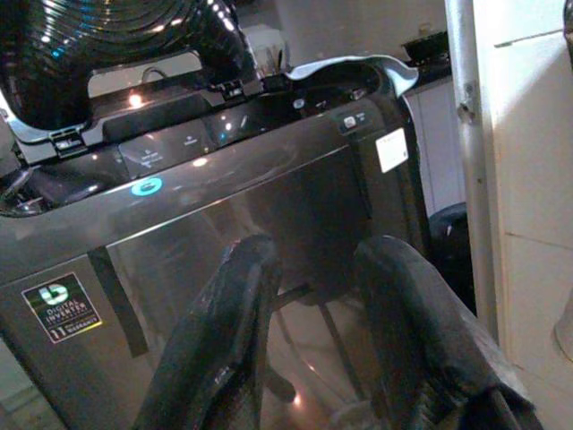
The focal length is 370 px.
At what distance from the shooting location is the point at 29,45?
1.758 ft

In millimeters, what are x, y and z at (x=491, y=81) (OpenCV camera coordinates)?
(253, -167, 451)

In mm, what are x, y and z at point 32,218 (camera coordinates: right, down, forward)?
(-215, 2, 304)

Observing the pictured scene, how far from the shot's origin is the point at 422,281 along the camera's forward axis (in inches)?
2.79

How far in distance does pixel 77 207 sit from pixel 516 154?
0.50 meters

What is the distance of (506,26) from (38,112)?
69.0 centimetres

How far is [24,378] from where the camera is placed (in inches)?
12.80

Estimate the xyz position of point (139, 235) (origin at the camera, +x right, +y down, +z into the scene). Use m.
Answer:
(-0.136, 0.017, 0.329)

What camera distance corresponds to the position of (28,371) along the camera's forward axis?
12.61 inches

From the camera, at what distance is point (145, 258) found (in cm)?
33.4

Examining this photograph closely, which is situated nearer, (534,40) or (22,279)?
(22,279)

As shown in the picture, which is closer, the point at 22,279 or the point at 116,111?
the point at 22,279

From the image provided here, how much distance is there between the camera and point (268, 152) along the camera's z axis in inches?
14.67

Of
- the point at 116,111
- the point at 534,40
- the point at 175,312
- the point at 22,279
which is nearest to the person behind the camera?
the point at 22,279

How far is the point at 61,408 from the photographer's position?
0.33m

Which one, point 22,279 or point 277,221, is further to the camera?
point 277,221

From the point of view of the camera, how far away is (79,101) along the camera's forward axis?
609mm

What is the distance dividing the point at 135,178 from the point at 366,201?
0.26 meters

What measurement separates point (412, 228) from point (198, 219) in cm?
29.7

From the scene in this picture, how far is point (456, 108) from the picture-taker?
0.53m

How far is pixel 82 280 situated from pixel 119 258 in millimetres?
35

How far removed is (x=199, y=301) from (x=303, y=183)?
331mm

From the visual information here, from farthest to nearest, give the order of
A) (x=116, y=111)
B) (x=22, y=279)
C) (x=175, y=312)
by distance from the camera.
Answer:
(x=116, y=111), (x=175, y=312), (x=22, y=279)
